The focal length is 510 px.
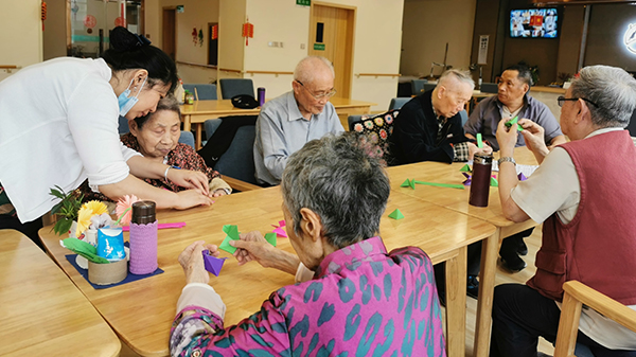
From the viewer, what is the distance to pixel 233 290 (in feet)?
4.53

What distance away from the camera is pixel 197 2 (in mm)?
11031

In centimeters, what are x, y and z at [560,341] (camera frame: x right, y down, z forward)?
(76, 51, 161)

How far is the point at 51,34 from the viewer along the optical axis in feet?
35.7

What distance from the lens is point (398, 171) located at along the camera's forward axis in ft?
9.49

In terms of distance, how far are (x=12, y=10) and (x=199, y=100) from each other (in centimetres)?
273

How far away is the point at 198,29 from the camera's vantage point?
36.4ft

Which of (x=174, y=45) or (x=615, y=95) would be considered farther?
(x=174, y=45)

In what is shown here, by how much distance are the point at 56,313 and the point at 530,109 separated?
11.6 feet

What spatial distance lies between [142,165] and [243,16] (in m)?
6.64

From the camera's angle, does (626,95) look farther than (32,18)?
No

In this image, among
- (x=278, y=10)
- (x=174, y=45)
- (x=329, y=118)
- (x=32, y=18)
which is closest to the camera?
(x=329, y=118)

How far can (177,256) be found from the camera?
1.55m

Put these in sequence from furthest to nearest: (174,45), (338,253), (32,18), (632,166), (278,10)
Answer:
(174,45) > (278,10) > (32,18) > (632,166) > (338,253)

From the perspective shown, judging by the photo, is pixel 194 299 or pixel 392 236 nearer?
pixel 194 299

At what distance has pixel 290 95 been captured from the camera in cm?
296

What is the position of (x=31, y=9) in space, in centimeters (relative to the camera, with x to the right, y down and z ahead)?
(-363, -215, 649)

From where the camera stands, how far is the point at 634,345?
163 cm

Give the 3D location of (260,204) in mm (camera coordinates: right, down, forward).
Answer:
(-238, 109, 2115)

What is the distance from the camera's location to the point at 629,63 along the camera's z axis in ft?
32.0

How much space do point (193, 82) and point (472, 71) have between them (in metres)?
6.60

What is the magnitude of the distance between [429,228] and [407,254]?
2.95 feet

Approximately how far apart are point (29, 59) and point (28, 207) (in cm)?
590
